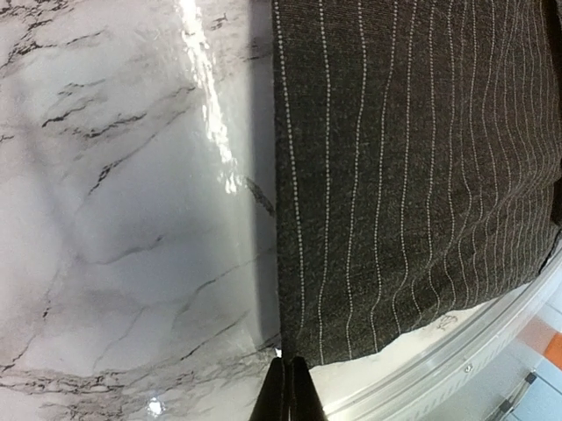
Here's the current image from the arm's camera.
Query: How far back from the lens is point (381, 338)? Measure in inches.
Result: It's about 4.9 in away.
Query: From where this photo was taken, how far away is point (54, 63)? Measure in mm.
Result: Around 53 mm.
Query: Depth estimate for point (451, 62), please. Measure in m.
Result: Its depth is about 0.093 m.
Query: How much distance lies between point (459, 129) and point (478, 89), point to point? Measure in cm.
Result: Looks like 2.3 cm.
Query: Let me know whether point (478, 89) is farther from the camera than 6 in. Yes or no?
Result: no
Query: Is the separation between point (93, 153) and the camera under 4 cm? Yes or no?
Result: no
